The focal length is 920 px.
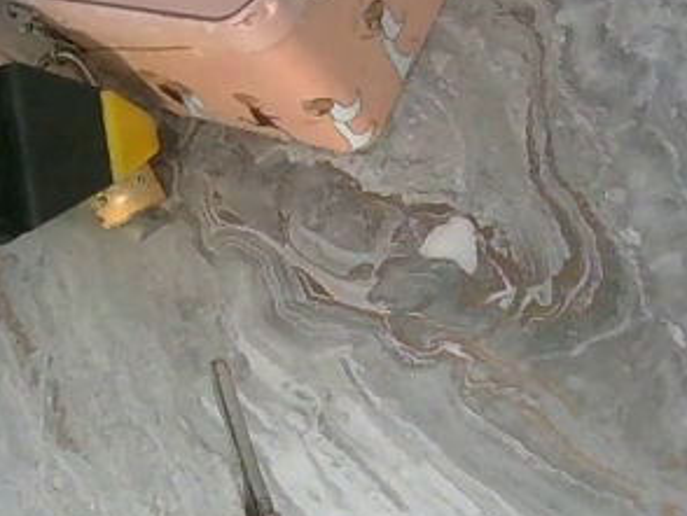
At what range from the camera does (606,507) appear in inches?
10.08

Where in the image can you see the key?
(237, 444)

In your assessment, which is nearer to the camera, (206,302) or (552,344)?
(552,344)

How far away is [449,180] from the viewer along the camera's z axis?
32.0 centimetres

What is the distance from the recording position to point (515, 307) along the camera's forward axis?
0.29m

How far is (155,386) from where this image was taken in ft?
1.12

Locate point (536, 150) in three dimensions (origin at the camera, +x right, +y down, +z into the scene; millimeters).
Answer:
(64, -36, 309)

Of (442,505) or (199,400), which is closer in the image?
(442,505)

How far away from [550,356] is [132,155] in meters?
0.17

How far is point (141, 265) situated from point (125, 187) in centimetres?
3.2

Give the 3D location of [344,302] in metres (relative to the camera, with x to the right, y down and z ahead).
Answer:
(0.000, 0.015, 0.319)

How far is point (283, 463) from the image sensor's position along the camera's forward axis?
0.30 meters

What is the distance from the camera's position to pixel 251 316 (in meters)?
0.33

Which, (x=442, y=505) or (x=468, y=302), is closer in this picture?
(x=442, y=505)

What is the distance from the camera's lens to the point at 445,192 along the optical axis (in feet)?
1.04

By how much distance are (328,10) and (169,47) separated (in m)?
0.06

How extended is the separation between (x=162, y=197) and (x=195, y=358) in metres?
0.07

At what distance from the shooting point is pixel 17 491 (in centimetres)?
34.9
